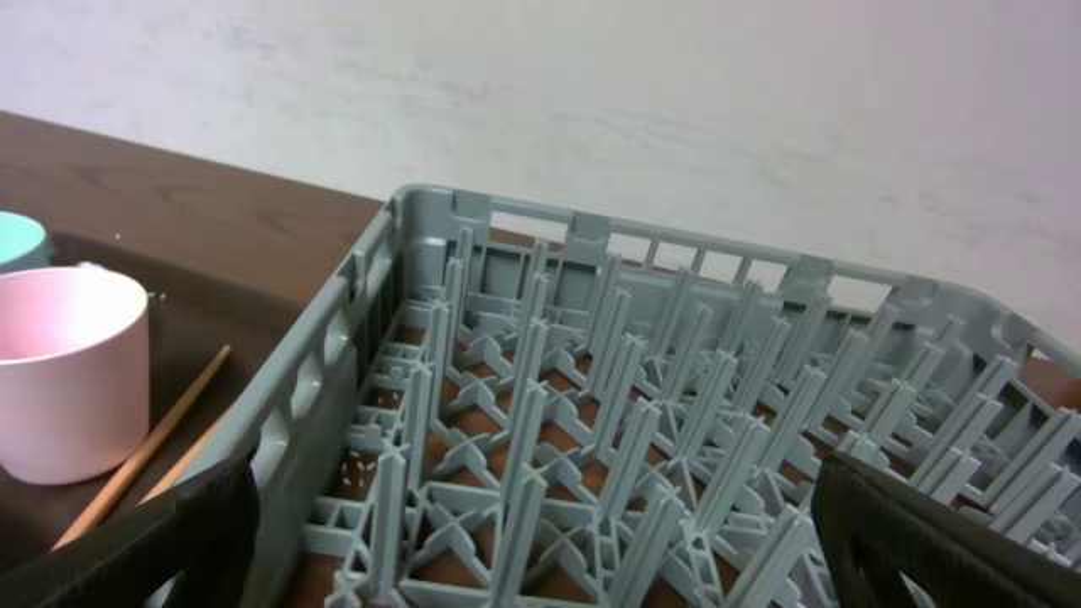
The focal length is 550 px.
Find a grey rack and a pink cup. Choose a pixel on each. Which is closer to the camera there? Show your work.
Grey rack: at (642, 441), depth ≈ 26.3 cm
Pink cup: at (59, 372), depth ≈ 22.3 cm
Compare the depths: 22.3 < 26.3
Answer: pink cup
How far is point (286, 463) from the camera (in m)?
0.23
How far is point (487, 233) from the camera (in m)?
0.44
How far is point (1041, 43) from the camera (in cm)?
46.6
